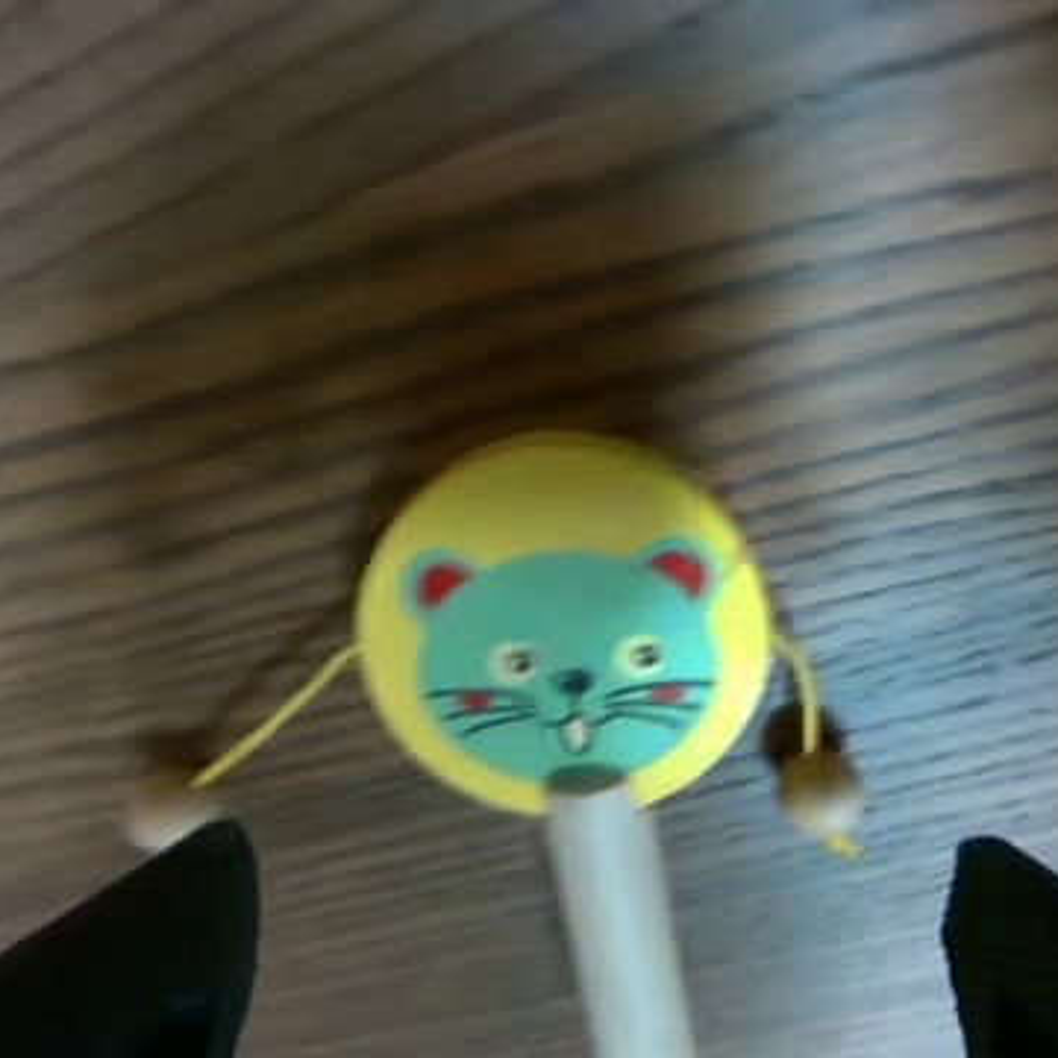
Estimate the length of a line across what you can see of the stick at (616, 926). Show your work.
True span ~ 1.4 cm
Edge pixels: (569, 937), (667, 916)
Span in pixels = sqrt((667 - 569)**2 + (937 - 916)**2) = 100 px
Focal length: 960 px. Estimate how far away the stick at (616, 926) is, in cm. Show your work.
Distance = focal length * true span / span in pixels = 960 * 1.4 / 100 = 13.4 cm
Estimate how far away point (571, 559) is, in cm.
11.2
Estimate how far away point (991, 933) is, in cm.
8.5
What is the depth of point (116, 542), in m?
0.12
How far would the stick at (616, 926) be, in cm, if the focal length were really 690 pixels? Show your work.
Distance = focal length * true span / span in pixels = 690 * 1.4 / 100 = 9.7 cm
